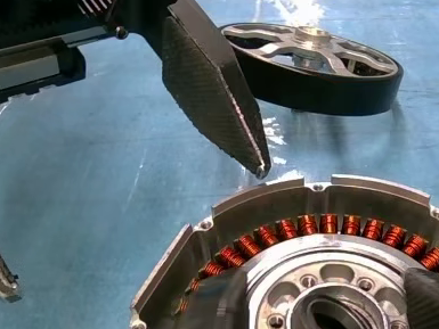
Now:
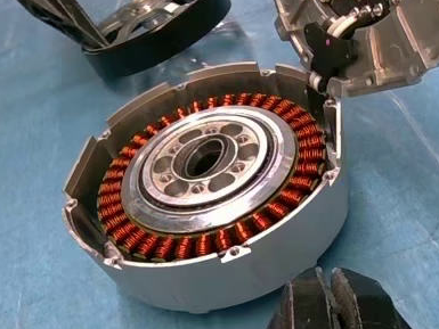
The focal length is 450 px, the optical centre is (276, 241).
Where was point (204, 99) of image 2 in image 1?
[341, 213]
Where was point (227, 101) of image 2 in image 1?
[372, 231]
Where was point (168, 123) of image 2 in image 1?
[288, 234]
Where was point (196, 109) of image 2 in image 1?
[329, 227]
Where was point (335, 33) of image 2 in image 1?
out of view
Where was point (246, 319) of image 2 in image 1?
out of view
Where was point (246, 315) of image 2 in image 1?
out of view
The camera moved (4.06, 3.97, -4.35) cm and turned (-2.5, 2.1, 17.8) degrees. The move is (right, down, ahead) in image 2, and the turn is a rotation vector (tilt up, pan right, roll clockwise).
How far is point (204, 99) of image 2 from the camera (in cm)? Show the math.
In image 1: (341, 213)
Lens distortion: small
Without the rotation = (341, 213) rotated by (2.5, -2.1, -17.8) degrees = (310, 178)
Parallax in x = 310 - 204 = 106 px
Pixels from centre = 310 - 276 = 34 px
Depth = (focal length * move right - pixels from centre * move ahead) / parallax = (450 * 4.06 - 34 * (-4.35)) / 106 = (1827 - (-147.9)) / 106 = 1974.9 / 106 = 18.6 cm
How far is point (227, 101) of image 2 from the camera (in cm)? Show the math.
In image 1: (372, 231)
Lens distortion: small
Without the rotation = (372, 231) rotated by (2.5, -2.1, -17.8) degrees = (345, 186)
Parallax in x = 345 - 227 = 118 px
Pixels from centre = 345 - 276 = 69 px
Depth = (focal length * move right - pixels from centre * move ahead) / parallax = (450 * 4.06 - 69 * (-4.35)) / 118 = (1827 - (-300.15)) / 118 = 2127.15 / 118 = 18.0 cm
